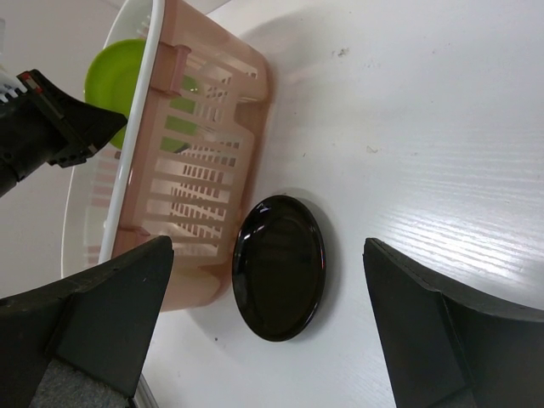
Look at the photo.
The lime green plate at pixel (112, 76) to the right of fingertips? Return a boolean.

False

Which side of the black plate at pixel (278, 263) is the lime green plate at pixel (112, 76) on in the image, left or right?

Left.

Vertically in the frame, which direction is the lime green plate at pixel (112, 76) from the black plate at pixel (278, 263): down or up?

Up.

